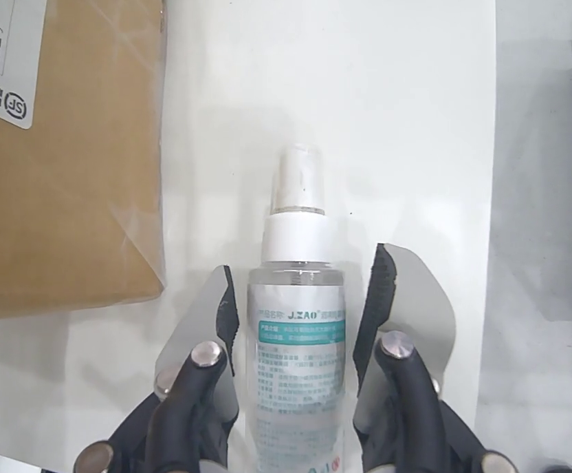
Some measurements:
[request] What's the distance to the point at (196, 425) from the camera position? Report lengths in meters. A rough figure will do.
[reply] about 0.07 m
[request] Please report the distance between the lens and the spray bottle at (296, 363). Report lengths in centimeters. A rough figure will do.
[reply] about 11 cm
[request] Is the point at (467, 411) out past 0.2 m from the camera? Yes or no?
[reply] no
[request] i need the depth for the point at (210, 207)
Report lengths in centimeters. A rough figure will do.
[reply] about 17 cm
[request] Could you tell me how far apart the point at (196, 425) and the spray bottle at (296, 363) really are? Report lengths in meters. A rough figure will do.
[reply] about 0.05 m
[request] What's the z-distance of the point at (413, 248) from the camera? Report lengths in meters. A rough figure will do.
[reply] about 0.14 m
